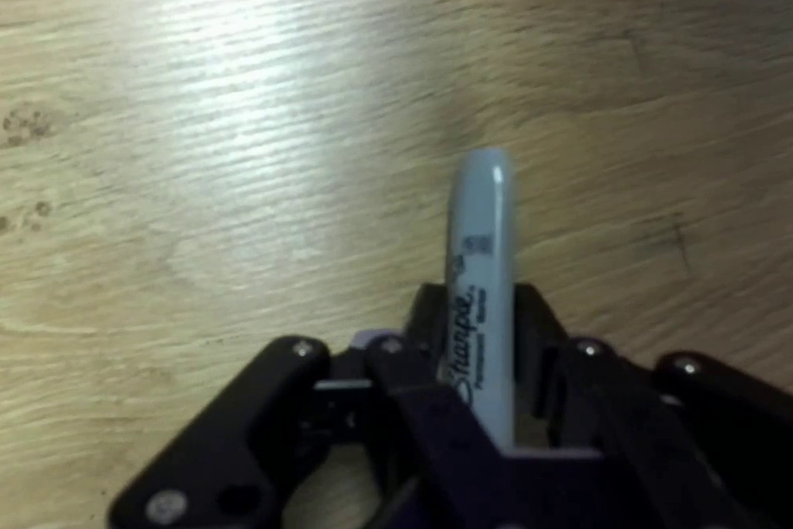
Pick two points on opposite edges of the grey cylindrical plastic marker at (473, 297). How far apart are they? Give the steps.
Physical size ~ 1.7 cm
Edges: (448, 297), (513, 297)
Size in the image = 513 - 448 = 65 px
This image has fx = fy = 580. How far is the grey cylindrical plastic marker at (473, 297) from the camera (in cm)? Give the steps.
Distance from the camera = focal length * physical size / size in the image = 580 * 1.7 / 65 = 15.2 cm
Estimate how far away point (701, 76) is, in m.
0.189
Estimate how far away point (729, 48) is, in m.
0.192
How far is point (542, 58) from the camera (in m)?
0.183
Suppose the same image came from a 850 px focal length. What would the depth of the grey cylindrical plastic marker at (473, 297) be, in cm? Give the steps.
Distance from the camera = focal length * physical size / size in the image = 850 * 1.7 / 65 = 22.2 cm
